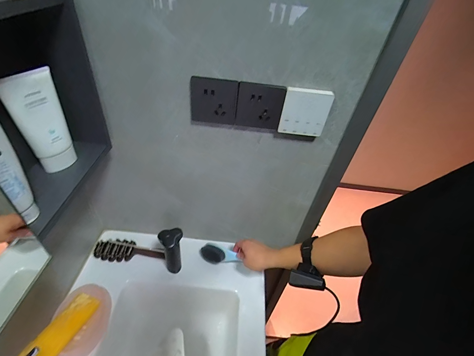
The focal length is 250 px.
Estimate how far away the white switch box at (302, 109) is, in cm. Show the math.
Edge pixels: (282, 109), (328, 114)
Actual size ≈ 9.1 cm
Apparent size = √((328 − 282)² + (114 − 109)²) = 46 px
Distance from the camera = focal length × actual size / apparent size = 250 × 9.1 / 46 = 49.5 cm
